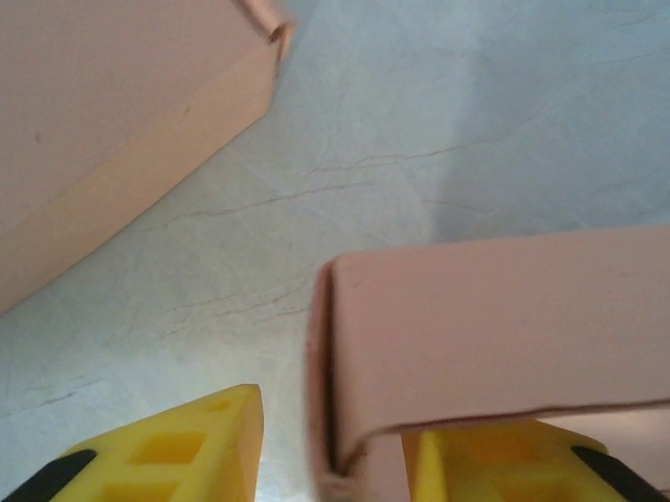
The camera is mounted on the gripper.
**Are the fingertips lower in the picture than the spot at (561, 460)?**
No.

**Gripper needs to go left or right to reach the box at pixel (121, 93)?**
Easy: left.

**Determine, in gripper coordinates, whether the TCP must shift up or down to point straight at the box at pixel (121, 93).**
Shift up.

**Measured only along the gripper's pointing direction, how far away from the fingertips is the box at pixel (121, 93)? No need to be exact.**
0.02 metres in the pointing direction.

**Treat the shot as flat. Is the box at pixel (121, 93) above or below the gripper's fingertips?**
In the shot, the box at pixel (121, 93) is above the gripper's fingertips.

